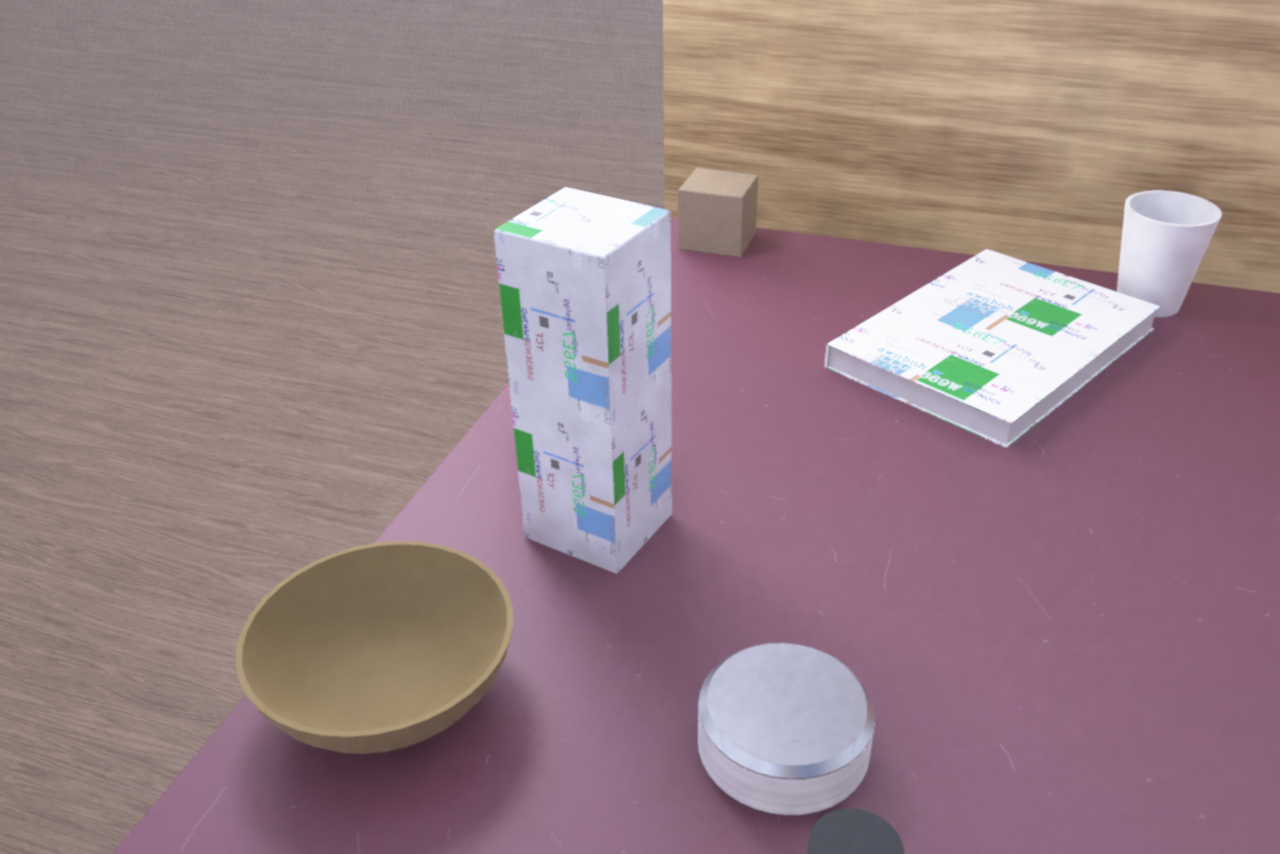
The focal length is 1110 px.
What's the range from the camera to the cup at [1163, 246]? That's 875 mm.
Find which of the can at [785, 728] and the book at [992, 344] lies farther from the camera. The book sits farther back.
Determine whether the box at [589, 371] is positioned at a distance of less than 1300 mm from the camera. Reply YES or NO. YES
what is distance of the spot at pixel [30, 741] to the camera 1460 mm from the camera.
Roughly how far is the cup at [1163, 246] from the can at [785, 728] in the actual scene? roughly 566 mm
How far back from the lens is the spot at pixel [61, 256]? Estimated at 2691 mm.
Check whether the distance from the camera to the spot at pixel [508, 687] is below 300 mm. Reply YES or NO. NO
